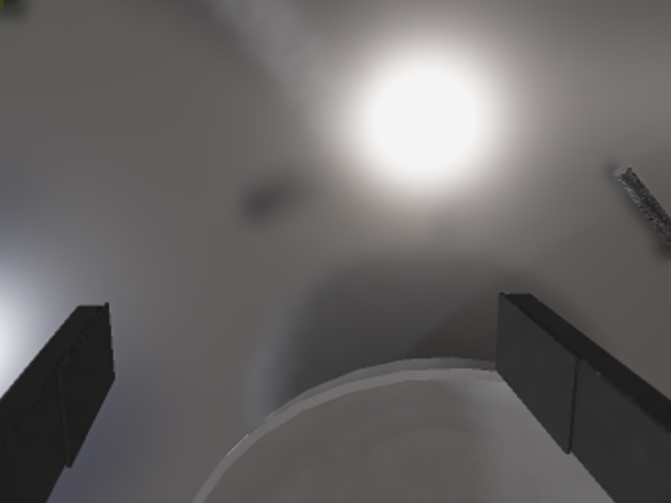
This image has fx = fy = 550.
the bolt located at (x=662, y=223) alignment move from the gripper axis: Right 130 mm, up 18 mm.
the spot at pixel (x=231, y=502) fingertip range: 104 mm.
L/R of the spot at pixel (x=18, y=10) w.r.t. gripper: Left.
the bolt located at (x=662, y=223) along-axis offset from the jaw tips: 52 mm.
sensor-to-spot at pixel (x=18, y=10) distance: 237 mm.
